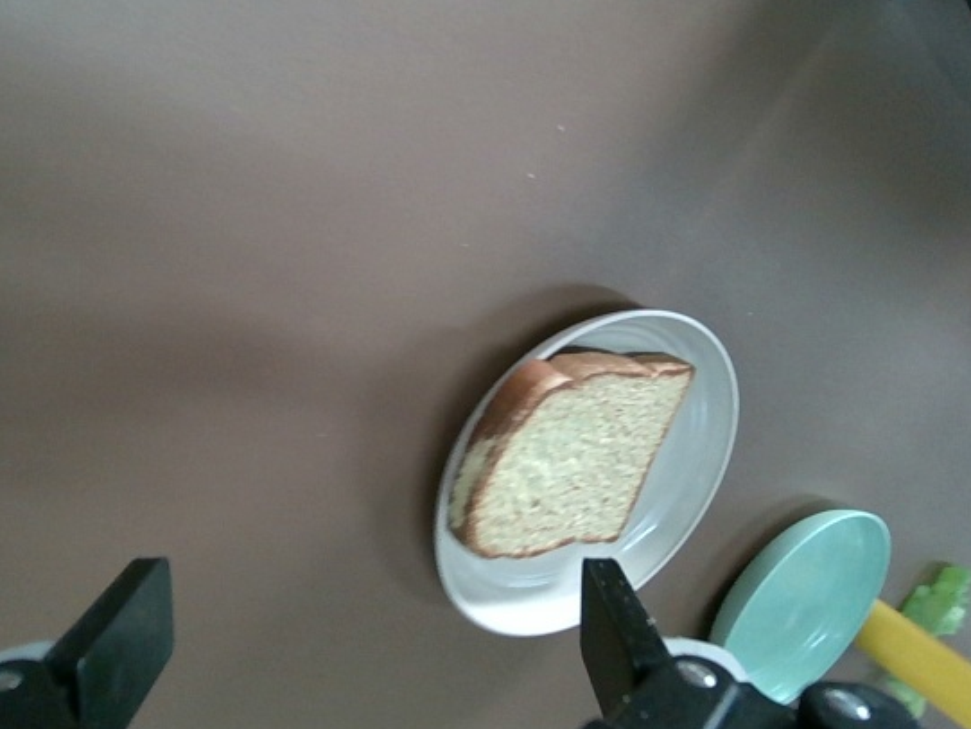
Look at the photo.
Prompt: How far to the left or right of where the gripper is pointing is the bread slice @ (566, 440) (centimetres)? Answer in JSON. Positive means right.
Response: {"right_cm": 7.7}

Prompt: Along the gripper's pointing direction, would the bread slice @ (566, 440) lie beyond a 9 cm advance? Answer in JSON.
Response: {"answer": true}

